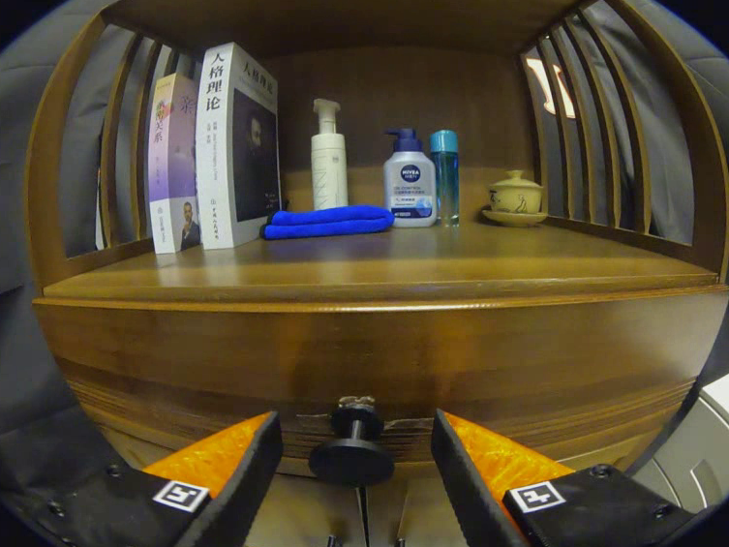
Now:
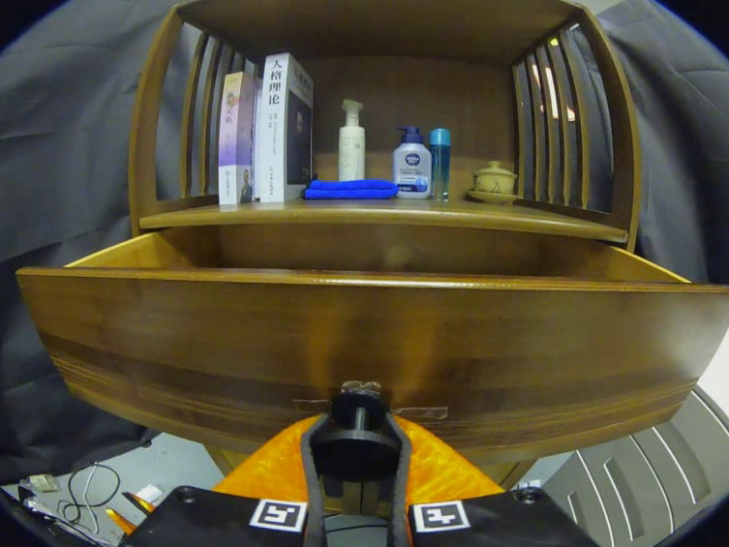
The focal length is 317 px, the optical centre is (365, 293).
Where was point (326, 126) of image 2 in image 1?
[297, 135]
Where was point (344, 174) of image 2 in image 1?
[320, 198]
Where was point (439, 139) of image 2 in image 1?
[442, 145]
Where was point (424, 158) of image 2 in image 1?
[425, 171]
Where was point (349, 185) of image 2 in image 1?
[325, 216]
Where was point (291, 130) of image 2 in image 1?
[242, 143]
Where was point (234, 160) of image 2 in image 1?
[167, 191]
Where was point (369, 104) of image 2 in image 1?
[348, 103]
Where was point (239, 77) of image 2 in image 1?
[172, 81]
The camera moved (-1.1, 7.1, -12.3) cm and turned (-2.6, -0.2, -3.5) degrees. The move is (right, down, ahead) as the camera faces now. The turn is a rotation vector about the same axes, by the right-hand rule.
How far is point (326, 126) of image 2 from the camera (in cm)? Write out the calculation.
In image 1: (297, 135)
Lens distortion: too large to triangulate
Depth by eye ≈ 54.0 cm
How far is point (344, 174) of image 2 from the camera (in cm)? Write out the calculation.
In image 1: (320, 198)
Lens distortion: too large to triangulate
Depth by eye ≈ 47.9 cm
